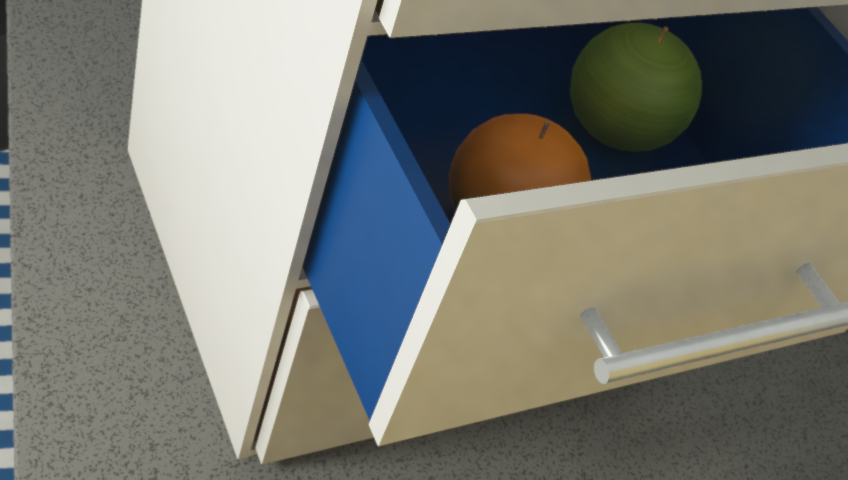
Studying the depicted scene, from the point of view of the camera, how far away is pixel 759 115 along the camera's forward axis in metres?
0.689

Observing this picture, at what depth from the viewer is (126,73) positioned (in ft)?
2.991

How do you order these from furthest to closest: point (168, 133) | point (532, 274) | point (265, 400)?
point (168, 133) > point (265, 400) > point (532, 274)

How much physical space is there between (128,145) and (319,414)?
289mm

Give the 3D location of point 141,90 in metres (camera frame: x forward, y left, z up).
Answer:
(0.796, 0.195, 0.103)

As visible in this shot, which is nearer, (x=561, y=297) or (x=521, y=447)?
(x=561, y=297)

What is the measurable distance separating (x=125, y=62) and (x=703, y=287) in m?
0.551

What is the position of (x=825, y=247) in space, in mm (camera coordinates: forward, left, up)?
(565, -196, -4)

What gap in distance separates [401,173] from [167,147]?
0.323 metres

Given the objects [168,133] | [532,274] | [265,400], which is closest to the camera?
[532,274]

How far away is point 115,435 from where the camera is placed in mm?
702

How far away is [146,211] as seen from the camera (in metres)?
0.824

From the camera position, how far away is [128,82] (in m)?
0.906

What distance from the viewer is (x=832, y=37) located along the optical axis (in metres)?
0.631

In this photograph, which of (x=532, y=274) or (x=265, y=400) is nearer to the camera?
(x=532, y=274)

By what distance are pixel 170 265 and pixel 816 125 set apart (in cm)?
42.8

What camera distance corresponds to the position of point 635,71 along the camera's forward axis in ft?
2.194

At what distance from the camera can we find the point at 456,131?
2.275ft

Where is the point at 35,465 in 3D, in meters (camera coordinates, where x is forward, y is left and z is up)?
(0.676, 0.228, -0.132)

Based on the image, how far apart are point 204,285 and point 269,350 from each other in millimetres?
112

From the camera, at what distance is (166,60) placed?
2.387ft

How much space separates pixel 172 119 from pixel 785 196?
0.396m

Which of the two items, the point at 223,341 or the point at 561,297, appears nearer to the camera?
the point at 561,297
